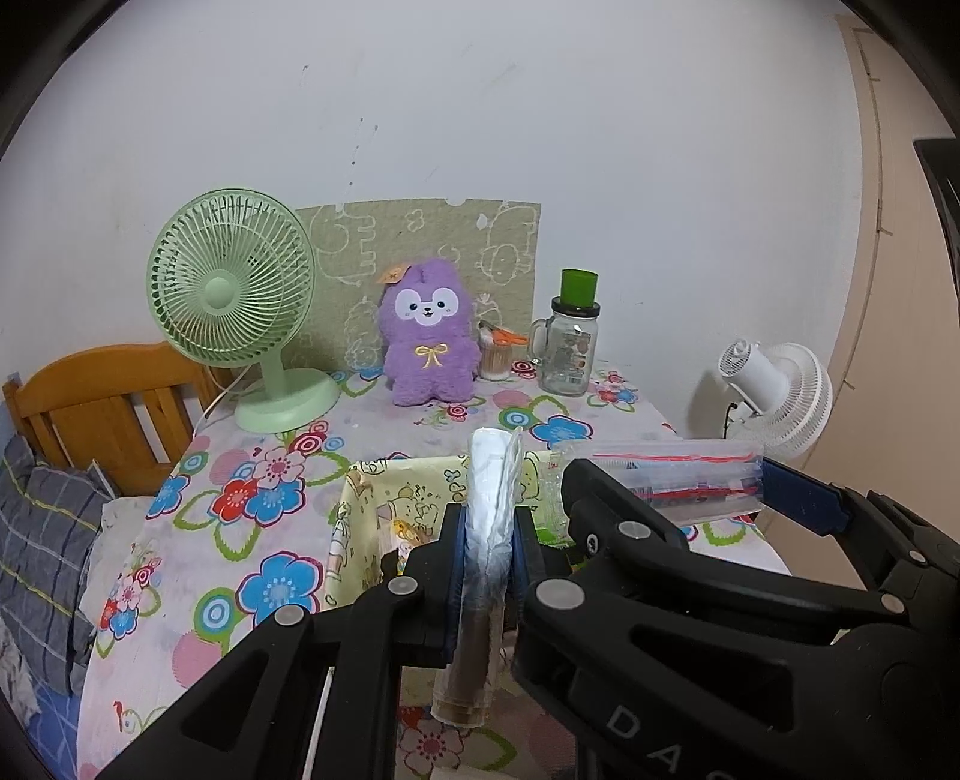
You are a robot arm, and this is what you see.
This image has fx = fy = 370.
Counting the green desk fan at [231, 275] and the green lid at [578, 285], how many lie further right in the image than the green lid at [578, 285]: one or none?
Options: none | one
none
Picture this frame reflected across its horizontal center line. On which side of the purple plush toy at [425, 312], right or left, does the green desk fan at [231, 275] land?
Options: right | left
left
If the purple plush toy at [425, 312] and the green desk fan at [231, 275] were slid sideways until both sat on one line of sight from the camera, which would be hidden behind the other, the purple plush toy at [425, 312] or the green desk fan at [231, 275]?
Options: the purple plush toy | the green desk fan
the purple plush toy
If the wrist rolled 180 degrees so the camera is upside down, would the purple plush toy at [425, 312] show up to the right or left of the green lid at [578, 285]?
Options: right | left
right
